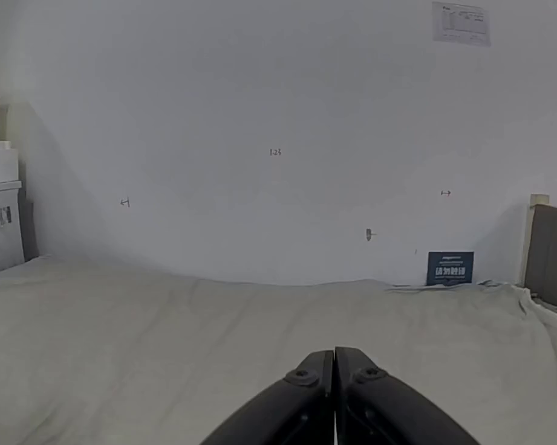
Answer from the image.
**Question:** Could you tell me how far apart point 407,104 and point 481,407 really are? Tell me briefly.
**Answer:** Straight line: 97.0 centimeters.

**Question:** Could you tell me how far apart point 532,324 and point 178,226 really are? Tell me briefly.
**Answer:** Straight line: 124.3 centimeters.

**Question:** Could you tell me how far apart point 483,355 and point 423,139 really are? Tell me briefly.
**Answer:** Straight line: 75.8 centimeters.

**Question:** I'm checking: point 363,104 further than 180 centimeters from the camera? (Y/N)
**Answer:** N.

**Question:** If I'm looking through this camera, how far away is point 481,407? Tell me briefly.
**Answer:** It's roughly 47.1 centimeters from the lens.

